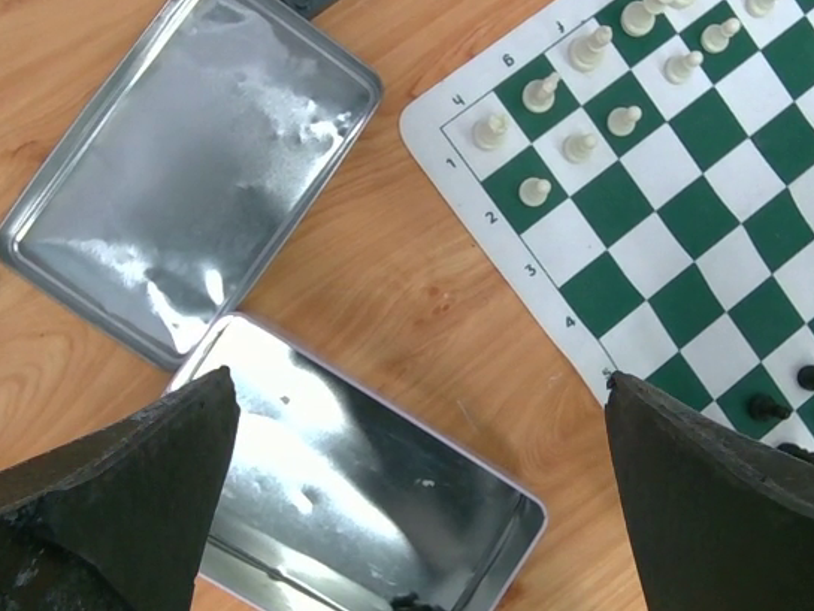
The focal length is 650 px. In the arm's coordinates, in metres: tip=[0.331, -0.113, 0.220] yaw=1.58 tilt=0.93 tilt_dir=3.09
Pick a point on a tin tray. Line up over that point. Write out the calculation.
Tin tray: pixel (171, 191)
Where the gripper would land: (390, 353)
Gap right in the image ≈ -0.118 m
Gap up in the image ≈ 0.084 m
Image right, in the arm's axes = (cos(yaw), sin(yaw)) = (cos(1.58), sin(1.58)) = (-0.009, 1.000)
Image up, in the arm's axes = (-sin(yaw), cos(yaw)) = (-1.000, -0.009)
Move = gap right · image right + gap up · image up = -0.118 · (-0.009, 1.000) + 0.084 · (-1.000, -0.009) = (-0.083, -0.119) m
Target = tip + move = (0.331, -0.113) + (-0.083, -0.119) = (0.248, -0.232) m
Distance to move = √((-0.083)² + (-0.119)²) = 0.145 m
Lined up before the move (within 0.02 m)? 0.145 ≥ 0.02, so no
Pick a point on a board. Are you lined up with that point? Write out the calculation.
Board: pixel (711, 242)
Where the gripper would land: (390, 353)
Gap right in the image ≈ 0.187 m
Gap up in the image ≈ 0.066 m
Image right, in the arm's axes = (cos(yaw), sin(yaw)) = (cos(1.58), sin(1.58)) = (-0.009, 1.000)
Image up, in the arm's axes = (-sin(yaw), cos(yaw)) = (-1.000, -0.009)
Move = gap right · image right + gap up · image up = 0.187 · (-0.009, 1.000) + 0.066 · (-1.000, -0.009) = (-0.068, 0.186) m
Target = tip + move = (0.331, -0.113) + (-0.068, 0.186) = (0.263, 0.073) m
Distance to move = √((-0.068)² + 0.186²) = 0.198 m
Lined up (within 0.02 m)? 0.198 ≥ 0.02, so no
